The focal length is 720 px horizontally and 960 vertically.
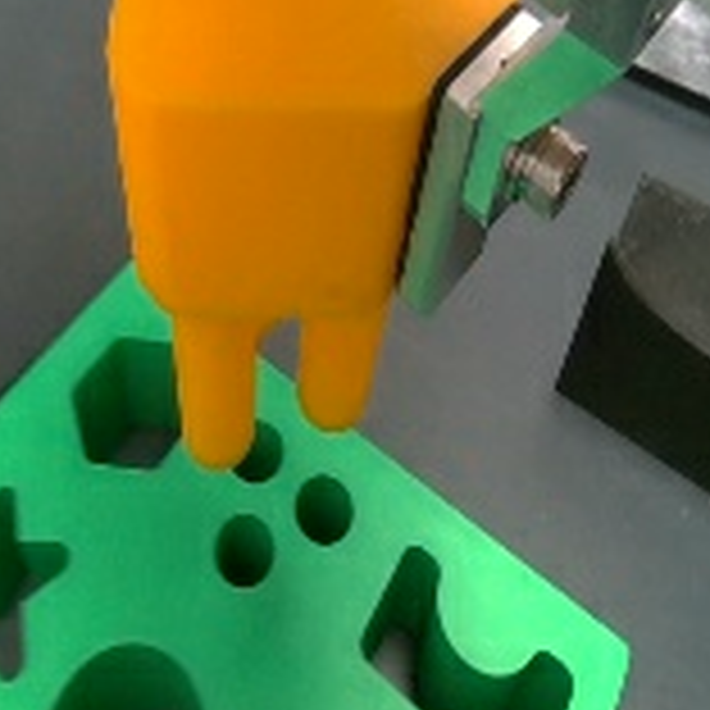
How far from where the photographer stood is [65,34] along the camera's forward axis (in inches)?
13.87

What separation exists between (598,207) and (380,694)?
0.286 metres

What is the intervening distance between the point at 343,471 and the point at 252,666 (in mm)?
66

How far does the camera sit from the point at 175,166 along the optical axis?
106 mm

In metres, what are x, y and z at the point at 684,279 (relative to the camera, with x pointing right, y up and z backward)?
(0.172, 0.031, -0.398)

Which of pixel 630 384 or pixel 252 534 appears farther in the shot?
pixel 630 384

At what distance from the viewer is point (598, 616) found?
31.5cm

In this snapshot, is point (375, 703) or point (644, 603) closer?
point (375, 703)

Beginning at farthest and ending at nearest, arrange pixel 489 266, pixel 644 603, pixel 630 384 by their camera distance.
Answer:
pixel 489 266
pixel 630 384
pixel 644 603

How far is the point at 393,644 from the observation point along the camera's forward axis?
296 millimetres

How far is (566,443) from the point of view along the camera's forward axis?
35.6 cm

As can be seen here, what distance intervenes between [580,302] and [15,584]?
0.984 ft

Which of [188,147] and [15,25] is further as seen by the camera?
[15,25]

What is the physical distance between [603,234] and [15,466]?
1.085ft

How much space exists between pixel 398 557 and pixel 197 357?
134 mm

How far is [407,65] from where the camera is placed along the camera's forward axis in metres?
0.109

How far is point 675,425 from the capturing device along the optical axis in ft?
1.123

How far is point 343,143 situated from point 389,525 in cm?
17.6

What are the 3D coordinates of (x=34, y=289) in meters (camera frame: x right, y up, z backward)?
(-0.161, 0.024, -0.340)

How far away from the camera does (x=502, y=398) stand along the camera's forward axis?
365mm

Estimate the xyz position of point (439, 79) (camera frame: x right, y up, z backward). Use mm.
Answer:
(13, 32, -109)

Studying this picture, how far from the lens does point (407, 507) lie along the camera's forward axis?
27.2cm

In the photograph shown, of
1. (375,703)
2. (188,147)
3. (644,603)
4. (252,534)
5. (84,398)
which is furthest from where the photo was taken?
(644,603)
